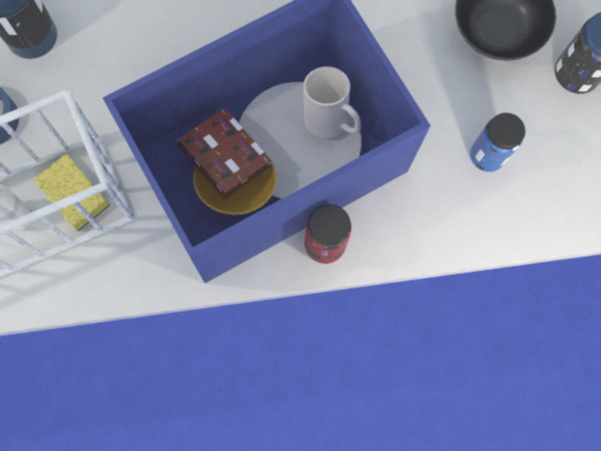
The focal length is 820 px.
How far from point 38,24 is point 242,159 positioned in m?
0.40

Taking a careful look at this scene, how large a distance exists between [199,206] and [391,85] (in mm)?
373

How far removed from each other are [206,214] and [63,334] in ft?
3.06

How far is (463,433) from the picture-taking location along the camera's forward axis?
81.18 inches

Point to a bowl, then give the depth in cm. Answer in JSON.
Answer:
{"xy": [505, 26], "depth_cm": 142.3}

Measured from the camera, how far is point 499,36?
141.9 cm

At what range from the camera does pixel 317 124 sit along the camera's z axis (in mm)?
1308

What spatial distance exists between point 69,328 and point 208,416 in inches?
16.60

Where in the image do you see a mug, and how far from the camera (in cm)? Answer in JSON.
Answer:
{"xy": [328, 115], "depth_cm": 127.8}

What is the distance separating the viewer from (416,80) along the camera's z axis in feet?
4.60

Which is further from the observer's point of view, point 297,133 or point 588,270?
point 588,270

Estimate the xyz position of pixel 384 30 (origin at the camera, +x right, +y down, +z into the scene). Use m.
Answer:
(0.145, -0.336, 1.421)

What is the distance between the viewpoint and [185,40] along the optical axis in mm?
1409

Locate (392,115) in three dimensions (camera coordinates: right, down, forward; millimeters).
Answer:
(140, -168, 1250)

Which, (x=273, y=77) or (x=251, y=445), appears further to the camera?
(x=251, y=445)

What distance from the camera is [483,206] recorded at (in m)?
1.35

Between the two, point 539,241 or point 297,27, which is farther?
point 539,241

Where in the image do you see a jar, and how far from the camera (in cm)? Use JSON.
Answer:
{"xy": [498, 142], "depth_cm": 124.3}

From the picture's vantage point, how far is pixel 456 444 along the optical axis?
6.743 feet

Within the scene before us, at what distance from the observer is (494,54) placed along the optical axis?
4.588ft
